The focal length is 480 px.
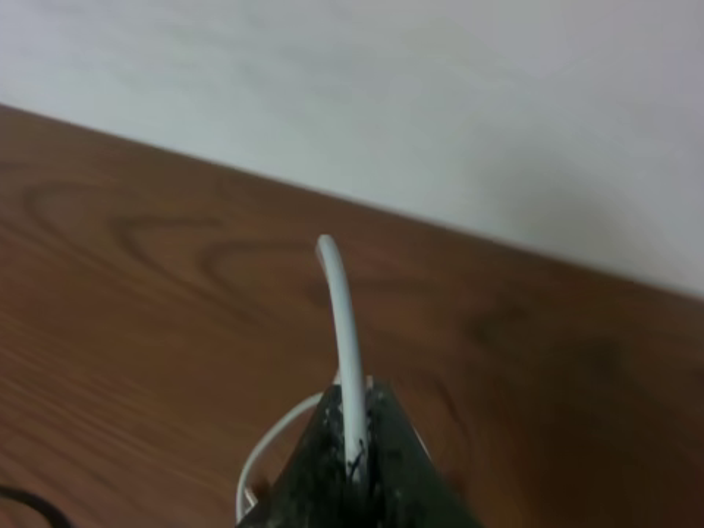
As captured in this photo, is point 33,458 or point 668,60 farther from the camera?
point 33,458

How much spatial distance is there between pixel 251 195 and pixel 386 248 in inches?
5.58

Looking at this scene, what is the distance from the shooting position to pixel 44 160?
48.9 centimetres

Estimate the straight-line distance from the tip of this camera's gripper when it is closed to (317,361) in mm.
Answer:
269

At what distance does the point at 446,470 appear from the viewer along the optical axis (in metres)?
0.316

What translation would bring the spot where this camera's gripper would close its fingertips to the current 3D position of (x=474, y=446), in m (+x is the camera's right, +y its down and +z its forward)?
(0.084, 0.089, 0.228)

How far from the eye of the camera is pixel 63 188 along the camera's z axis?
46.7cm

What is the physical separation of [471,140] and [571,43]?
0.315ft

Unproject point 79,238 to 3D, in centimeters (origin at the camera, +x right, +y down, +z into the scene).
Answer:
(-24.9, -2.4, 43.1)

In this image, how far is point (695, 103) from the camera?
0.283m

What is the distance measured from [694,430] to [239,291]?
0.347 metres

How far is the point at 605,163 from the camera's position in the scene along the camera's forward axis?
0.335m

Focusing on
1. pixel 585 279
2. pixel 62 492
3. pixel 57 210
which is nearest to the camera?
pixel 62 492

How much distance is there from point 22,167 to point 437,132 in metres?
0.424

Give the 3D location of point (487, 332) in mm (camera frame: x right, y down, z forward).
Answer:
(105, 53, 369)

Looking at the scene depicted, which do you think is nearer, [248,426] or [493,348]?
[248,426]

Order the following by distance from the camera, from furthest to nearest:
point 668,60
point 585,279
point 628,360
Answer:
point 585,279
point 628,360
point 668,60

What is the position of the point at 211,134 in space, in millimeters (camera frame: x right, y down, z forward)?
(-134, -124, 452)

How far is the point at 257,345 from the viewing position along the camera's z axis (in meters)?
0.369

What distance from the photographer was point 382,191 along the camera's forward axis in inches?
17.14

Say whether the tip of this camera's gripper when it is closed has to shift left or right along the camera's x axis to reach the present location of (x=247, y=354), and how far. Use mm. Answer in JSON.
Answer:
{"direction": "left", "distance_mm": 79}

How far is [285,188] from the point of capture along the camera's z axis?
459mm

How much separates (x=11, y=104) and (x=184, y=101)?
261mm

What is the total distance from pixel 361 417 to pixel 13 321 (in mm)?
414

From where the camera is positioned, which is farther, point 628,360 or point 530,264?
point 530,264

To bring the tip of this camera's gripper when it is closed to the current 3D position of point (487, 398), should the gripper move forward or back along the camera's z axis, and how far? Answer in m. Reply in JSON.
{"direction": "forward", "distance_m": 0.246}

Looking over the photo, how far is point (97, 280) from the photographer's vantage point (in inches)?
15.96
